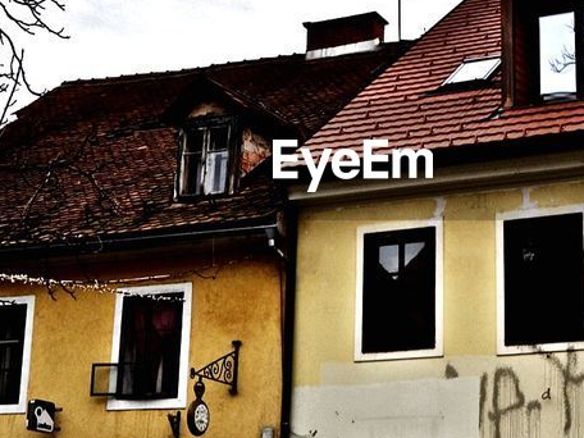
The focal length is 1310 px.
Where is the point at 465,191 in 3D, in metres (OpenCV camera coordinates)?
(2.22, -0.35, 16.79)

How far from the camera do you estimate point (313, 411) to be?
17452 mm

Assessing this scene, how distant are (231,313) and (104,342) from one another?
219 cm

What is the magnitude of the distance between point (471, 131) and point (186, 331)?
5016 millimetres

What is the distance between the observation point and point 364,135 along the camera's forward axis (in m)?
18.4

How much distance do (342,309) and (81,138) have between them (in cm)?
871

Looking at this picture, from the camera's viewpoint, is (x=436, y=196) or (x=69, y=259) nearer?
(x=436, y=196)

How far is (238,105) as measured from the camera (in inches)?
777

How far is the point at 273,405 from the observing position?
17.7 meters

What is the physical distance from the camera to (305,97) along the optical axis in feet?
75.5

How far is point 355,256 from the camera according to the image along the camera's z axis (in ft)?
57.7

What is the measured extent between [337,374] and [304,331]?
818 mm

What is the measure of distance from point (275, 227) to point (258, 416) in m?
2.53

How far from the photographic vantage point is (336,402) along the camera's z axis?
56.7 ft

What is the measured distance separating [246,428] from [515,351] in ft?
13.3

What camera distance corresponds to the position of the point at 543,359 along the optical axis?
51.3ft

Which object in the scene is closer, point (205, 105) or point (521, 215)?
point (521, 215)

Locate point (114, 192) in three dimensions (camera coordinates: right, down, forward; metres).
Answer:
(-2.77, -0.43, 21.47)

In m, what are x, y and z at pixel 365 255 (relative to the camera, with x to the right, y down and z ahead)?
(0.98, 0.49, 17.56)

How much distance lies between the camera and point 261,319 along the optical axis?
1819 centimetres

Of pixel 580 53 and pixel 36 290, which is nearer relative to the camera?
pixel 580 53
